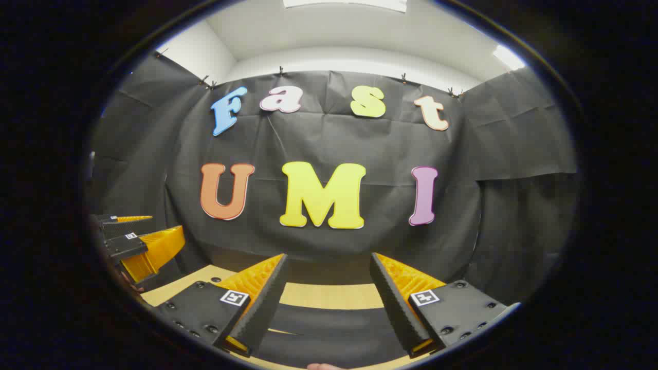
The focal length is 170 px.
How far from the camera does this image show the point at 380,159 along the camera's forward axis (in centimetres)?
83.8

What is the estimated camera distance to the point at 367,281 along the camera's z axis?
73.5cm

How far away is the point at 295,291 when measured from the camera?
0.64 metres

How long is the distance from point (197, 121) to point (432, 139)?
1.57m

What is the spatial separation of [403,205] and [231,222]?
89.7 centimetres

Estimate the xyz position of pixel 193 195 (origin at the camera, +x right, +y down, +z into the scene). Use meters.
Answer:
(-0.740, 0.037, 0.668)

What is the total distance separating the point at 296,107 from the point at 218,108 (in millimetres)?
597

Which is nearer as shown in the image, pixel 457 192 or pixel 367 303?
pixel 367 303

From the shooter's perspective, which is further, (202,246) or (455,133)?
(455,133)

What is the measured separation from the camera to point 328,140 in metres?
0.85

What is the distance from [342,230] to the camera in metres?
0.77

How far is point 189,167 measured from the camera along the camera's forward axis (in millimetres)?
676

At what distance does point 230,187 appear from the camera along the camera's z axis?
2.476ft

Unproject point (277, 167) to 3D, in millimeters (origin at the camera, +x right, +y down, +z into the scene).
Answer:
(-269, -124, 816)

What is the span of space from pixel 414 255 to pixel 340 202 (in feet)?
1.73

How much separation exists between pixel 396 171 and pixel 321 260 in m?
0.65

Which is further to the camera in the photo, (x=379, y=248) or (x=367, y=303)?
(x=379, y=248)

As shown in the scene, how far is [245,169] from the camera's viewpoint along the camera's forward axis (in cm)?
77.9

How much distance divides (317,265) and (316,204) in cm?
34.7

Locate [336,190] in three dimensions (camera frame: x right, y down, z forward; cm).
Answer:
(3.0, 1.0, 79.9)

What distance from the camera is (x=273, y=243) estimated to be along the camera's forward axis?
0.75m
